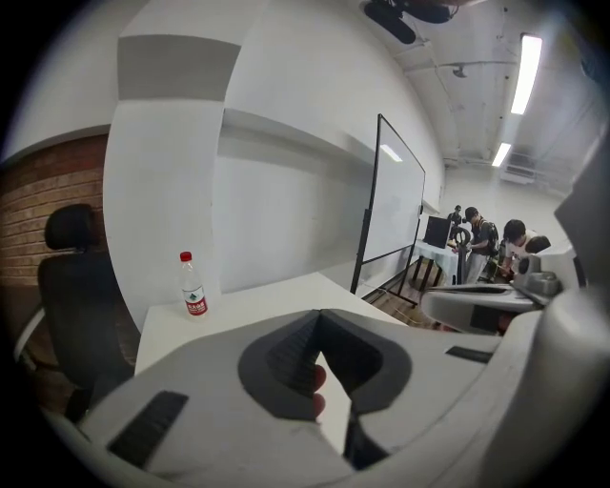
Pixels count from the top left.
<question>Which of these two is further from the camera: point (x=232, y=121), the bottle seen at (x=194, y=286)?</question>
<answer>Point (x=232, y=121)</answer>
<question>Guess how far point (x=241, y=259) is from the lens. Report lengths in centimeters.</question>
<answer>Around 70.0 centimeters</answer>
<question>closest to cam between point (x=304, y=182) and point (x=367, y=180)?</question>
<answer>Point (x=304, y=182)</answer>
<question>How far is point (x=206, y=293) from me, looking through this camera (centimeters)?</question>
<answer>Around 46.5 centimeters</answer>
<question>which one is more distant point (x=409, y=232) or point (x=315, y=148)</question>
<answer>Point (x=409, y=232)</answer>
